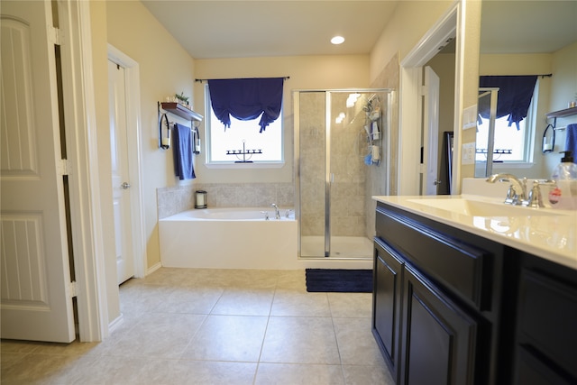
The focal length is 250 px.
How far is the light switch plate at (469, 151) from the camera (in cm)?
147.9
